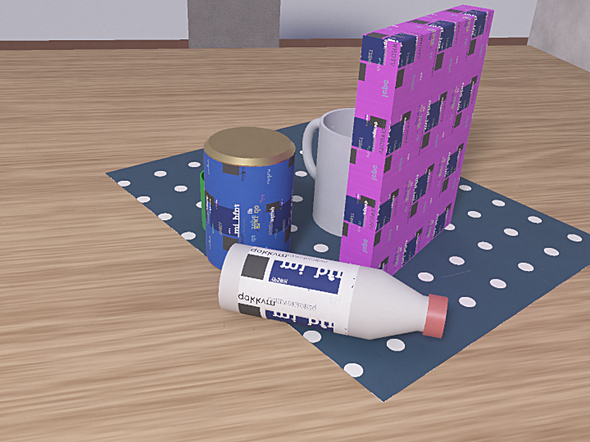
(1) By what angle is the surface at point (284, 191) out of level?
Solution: Approx. 90 degrees.
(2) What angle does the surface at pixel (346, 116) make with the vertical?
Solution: Approx. 0 degrees.
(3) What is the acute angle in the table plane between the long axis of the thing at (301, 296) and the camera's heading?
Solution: Approx. 77 degrees.
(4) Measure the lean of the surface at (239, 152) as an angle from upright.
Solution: Approx. 90 degrees.
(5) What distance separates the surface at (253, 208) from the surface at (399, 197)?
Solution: Approx. 11.5 cm.
